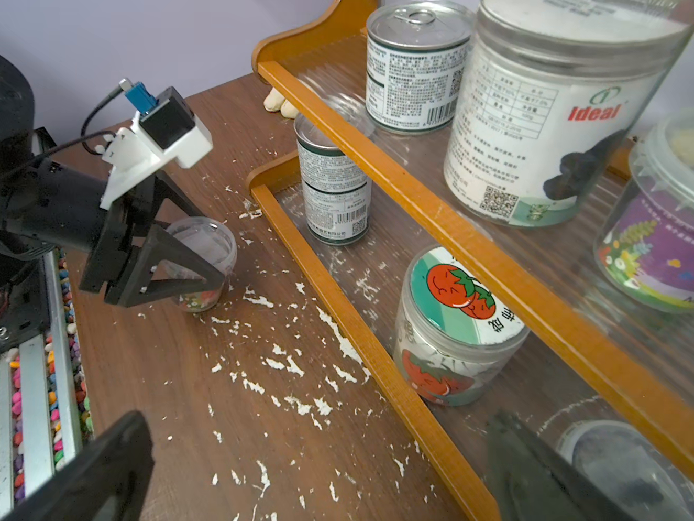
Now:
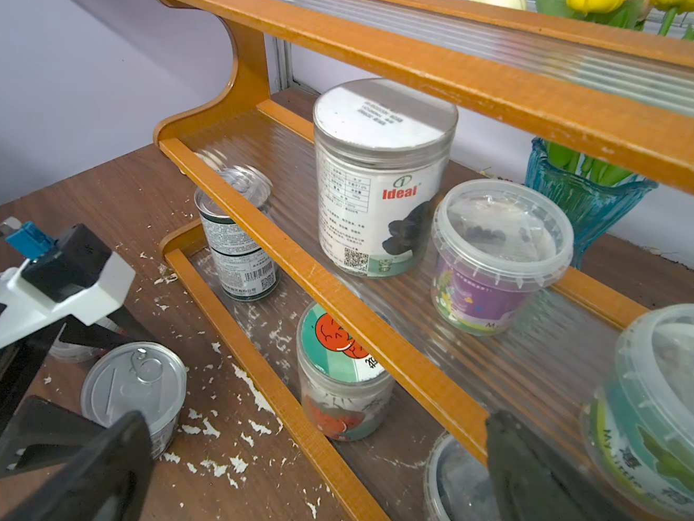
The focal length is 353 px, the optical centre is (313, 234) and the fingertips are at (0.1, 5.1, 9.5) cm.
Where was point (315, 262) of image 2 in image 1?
[441, 202]
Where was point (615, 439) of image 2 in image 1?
out of view
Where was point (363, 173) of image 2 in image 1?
[549, 82]
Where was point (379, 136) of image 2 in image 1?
[585, 28]
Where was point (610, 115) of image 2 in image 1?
out of view
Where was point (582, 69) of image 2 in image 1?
out of view
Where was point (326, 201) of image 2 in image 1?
[475, 124]
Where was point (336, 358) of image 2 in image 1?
[451, 315]
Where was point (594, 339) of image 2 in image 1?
out of view
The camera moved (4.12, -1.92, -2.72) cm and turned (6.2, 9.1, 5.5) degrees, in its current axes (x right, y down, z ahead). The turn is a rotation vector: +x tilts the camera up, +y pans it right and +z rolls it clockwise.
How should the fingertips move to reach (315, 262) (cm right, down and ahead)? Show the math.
Same point in image 1: (441, 202)
Lens distortion: small
Corrected for the turn = (441, 202) rotated by (-6.2, -9.1, -5.5) degrees = (378, 232)
Parallax in x = 378 - 315 = 63 px
Pixels from centre = 378 - 313 = 65 px
Depth = (focal length * move right - pixels from centre * move ahead) / parallax = (353 * 4.12 - 65 * (-2.72)) / 63 = (1454.36 - (-176.8)) / 63 = 1631.16 / 63 = 25.9 cm
Right of the camera ≈ 0.1 cm
Down from the camera ≈ 1.9 cm
From the fingertips = (right, down, depth) - fingertips = (0.1, 1.9, 25.9) - (0.1, 5.1, 9.5) = (0.0, -3.2, 16.4) cm
Would the fingertips close on that exact spot? no
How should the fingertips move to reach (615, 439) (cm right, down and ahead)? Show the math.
Same point in image 1: out of view, so can't triangulate
Depth ≈ 15.6 cm
Right of the camera ≈ 13.4 cm
Down from the camera ≈ 8.5 cm
From the fingertips = (right, down, depth) - fingertips = (13.4, 8.5, 15.6) - (0.1, 5.1, 9.5) = (13.3, 3.4, 6.1) cm
Would the fingertips close on that exact spot? no
